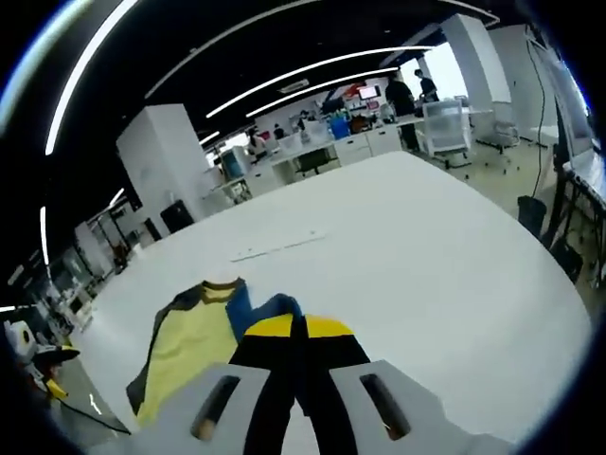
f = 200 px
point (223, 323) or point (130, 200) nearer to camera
point (223, 323)

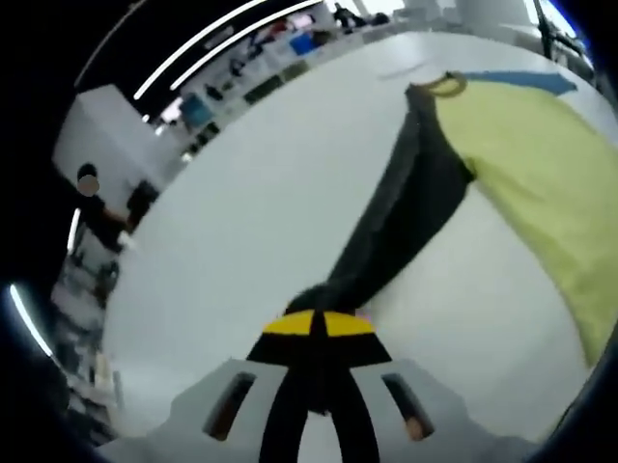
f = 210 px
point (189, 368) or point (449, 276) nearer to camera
point (449, 276)

